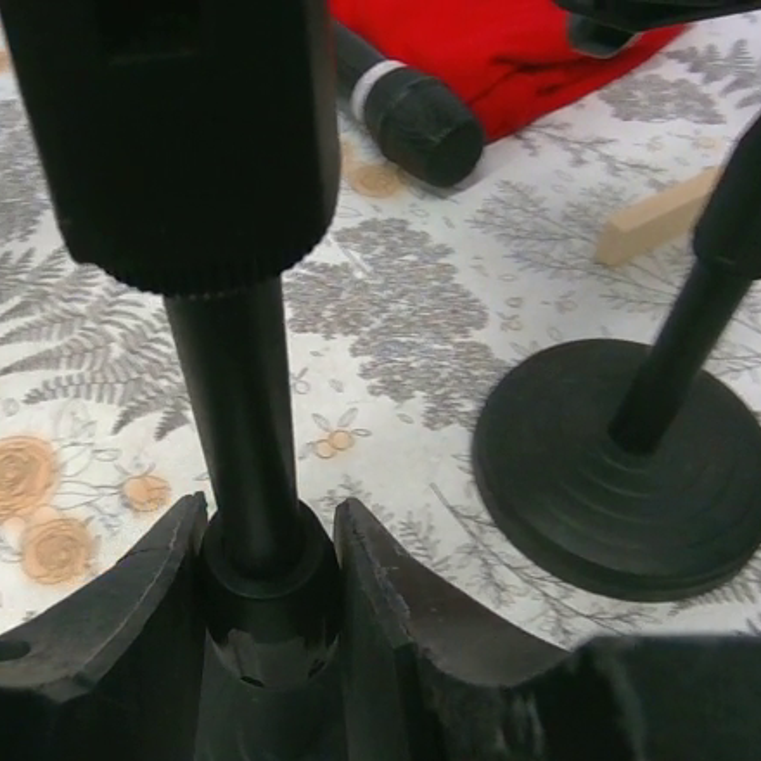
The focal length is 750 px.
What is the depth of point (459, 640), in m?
0.077
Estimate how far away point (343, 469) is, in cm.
29.5
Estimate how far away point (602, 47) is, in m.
0.207
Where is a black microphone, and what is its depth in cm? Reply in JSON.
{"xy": [412, 113], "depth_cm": 36.2}
